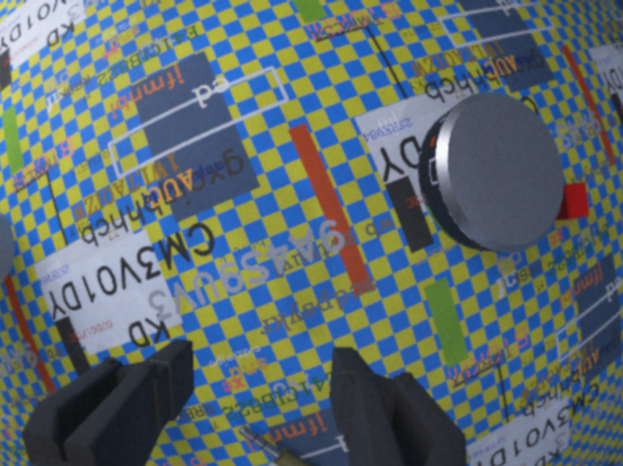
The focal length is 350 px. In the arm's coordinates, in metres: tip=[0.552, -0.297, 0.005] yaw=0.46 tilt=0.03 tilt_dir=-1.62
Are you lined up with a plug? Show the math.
Plug: pixel (281, 454)
Going straight down, the gripper lands at: (267, 346)
Error right in the image ≈ 0.010 m
Error up in the image ≈ -0.070 m
Image right, in the arm's axes = (cos(yaw), sin(yaw)) = (cos(0.46), sin(0.46)) = (0.896, 0.444)
Image up, in the arm's axes = (-sin(yaw), cos(yaw)) = (-0.444, 0.896)
Move = error right × image right + error up × image up = 0.010 × (0.896, 0.444) + (-0.070) × (-0.444, 0.896) = (0.040, -0.058) m
New position = tip + move = (0.552, -0.297) + (0.040, -0.058) = (0.592, -0.355) m
Distance to move = √(0.040² + (-0.058)²) = 0.070 m
Lined up (within 0.02 m)? 0.070 ≥ 0.02, so no
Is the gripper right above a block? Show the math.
Block: pixel (574, 202)
Going straight down, the gripper lands at: (267, 346)
Error right in the image ≈ 0.184 m
Error up in the image ≈ 0.087 m
Image right, in the arm's axes = (cos(yaw), sin(yaw)) = (cos(0.46), sin(0.46)) = (0.896, 0.444)
Image up, in the arm's axes = (-sin(yaw), cos(yaw)) = (-0.444, 0.896)
Move = error right × image right + error up × image up = 0.184 × (0.896, 0.444) + 0.087 × (-0.444, 0.896) = (0.126, 0.160) m
New position = tip + move = (0.552, -0.297) + (0.126, 0.160) = (0.678, -0.137) m
Distance to move = √(0.126² + 0.160²) = 0.204 m
Lined up (within 0.02 m)? 0.204 ≥ 0.02, so no
